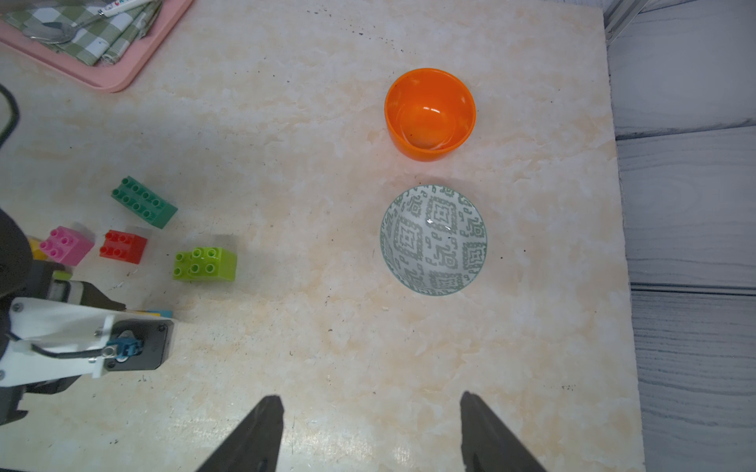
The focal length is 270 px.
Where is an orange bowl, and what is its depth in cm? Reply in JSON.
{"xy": [429, 113], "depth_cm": 37.7}
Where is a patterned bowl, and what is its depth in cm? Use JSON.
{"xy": [433, 240], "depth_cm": 33.4}
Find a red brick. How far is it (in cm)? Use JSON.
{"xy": [121, 246], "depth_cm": 31.5}
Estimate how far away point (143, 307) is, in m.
0.315
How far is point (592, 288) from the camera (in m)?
0.359
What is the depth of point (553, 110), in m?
0.423
